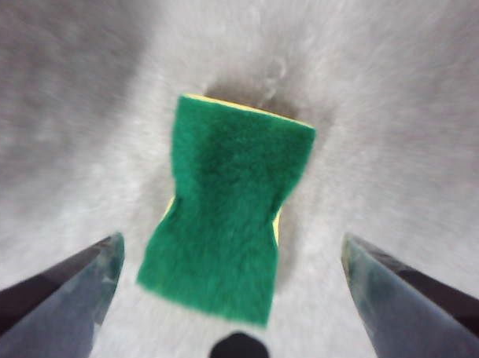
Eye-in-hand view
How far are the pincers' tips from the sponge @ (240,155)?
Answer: 5 cm
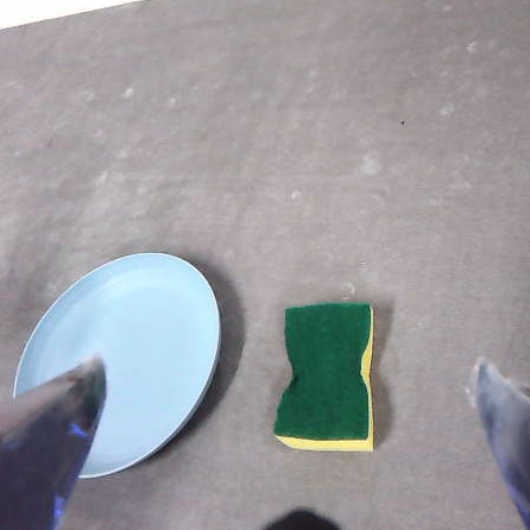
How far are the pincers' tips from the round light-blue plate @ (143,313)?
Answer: 39 cm
